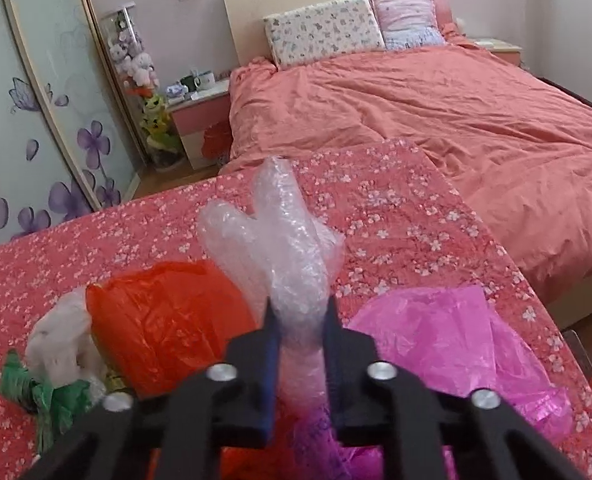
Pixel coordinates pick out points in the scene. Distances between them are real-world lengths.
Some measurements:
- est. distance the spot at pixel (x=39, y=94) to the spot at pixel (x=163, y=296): 166.5 centimetres
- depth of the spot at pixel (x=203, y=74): 193.6 centimetres
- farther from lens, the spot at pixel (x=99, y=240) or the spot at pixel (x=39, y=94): The spot at pixel (x=39, y=94)
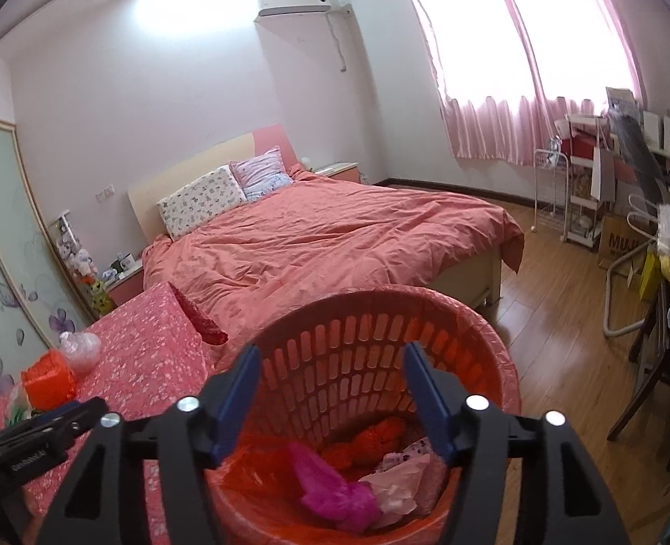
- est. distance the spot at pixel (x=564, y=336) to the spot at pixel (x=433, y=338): 105.5 centimetres
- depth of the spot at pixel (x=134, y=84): 155.4 centimetres
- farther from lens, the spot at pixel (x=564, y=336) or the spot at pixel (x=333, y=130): The spot at pixel (x=333, y=130)
